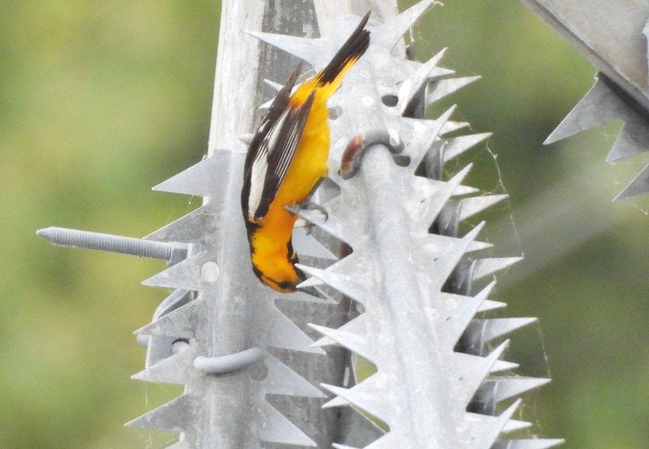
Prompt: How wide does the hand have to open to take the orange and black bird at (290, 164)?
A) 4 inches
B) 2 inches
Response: B

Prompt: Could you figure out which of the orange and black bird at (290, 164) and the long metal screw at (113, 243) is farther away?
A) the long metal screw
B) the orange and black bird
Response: B

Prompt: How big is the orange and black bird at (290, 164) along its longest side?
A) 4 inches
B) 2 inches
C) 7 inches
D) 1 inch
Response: C

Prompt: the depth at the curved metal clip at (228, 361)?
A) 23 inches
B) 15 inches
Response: A

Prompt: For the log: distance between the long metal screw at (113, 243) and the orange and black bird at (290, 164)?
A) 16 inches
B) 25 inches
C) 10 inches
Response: C

